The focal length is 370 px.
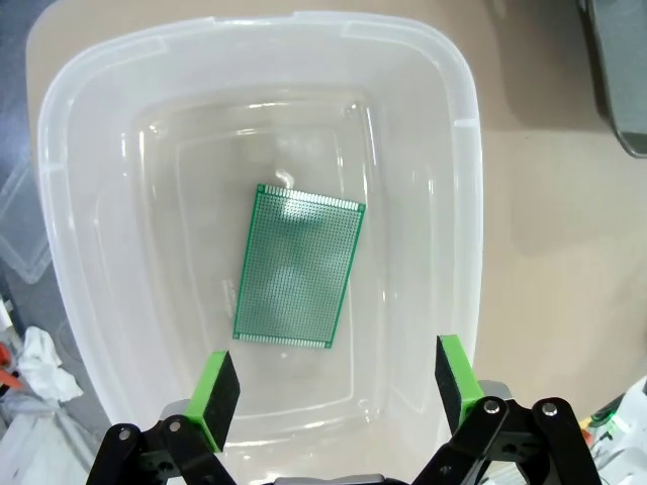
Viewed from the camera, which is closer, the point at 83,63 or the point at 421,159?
the point at 83,63

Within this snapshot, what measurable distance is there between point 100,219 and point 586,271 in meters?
0.465

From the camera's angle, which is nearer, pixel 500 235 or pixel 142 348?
pixel 142 348

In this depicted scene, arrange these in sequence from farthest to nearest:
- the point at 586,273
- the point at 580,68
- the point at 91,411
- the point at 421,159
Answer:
the point at 91,411, the point at 586,273, the point at 580,68, the point at 421,159

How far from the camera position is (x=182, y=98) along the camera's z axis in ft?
0.717

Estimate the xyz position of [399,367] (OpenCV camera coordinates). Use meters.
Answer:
(0.066, 0.103, 0.301)

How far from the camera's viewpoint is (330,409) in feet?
1.034

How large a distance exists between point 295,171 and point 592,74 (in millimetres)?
340

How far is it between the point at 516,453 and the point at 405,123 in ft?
0.666

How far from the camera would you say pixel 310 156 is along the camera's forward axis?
0.255 m

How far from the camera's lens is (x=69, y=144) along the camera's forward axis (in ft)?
0.464

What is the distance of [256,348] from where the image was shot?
0.936 feet

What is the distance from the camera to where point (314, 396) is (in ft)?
1.011

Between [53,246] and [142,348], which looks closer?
[53,246]

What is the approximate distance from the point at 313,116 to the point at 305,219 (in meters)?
0.074

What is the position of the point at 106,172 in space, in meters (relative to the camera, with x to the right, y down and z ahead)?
(-0.129, -0.045, 0.189)

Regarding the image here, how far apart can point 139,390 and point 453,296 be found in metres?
0.212

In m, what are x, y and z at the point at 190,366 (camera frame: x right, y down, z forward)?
(-0.109, 0.097, 0.277)

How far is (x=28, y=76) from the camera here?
0.193 metres

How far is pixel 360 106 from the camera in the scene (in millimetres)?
252

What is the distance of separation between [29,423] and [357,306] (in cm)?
167.2

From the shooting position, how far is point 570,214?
1.054ft

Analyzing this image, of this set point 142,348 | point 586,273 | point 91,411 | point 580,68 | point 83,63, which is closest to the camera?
point 83,63
